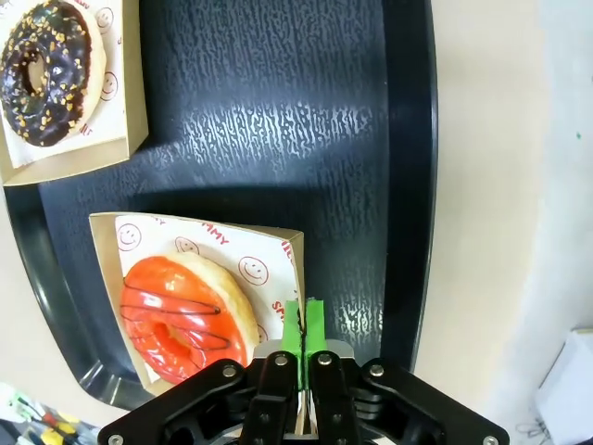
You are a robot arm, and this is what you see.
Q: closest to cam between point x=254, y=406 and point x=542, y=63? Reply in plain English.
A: Between point x=542, y=63 and point x=254, y=406, the nearer to the camera turns out to be point x=254, y=406.
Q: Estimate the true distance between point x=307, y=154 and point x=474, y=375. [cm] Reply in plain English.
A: Straight-line distance, point x=307, y=154 to point x=474, y=375: 21.1 centimeters.
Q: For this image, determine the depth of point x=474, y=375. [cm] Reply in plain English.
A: The camera sees point x=474, y=375 at a depth of 22.3 centimeters.
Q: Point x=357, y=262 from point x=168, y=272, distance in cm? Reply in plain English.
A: A straight line from point x=357, y=262 to point x=168, y=272 would be 10.6 centimeters long.
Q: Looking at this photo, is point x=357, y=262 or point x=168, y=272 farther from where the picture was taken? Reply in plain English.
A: Measured from the camera, the farther of point x=357, y=262 and point x=168, y=272 is point x=357, y=262.
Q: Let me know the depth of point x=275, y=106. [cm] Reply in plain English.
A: The camera is separated from point x=275, y=106 by 16.7 centimeters.
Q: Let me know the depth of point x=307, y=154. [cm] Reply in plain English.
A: Point x=307, y=154 is at a depth of 17.4 centimeters.
